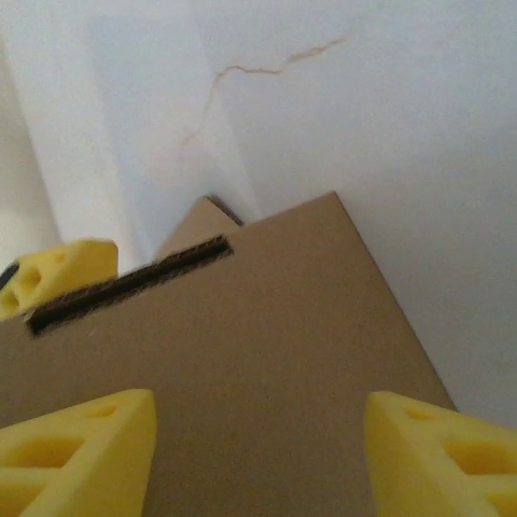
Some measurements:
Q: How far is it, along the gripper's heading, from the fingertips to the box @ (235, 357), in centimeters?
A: 2.6 cm
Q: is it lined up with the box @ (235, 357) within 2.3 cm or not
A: yes
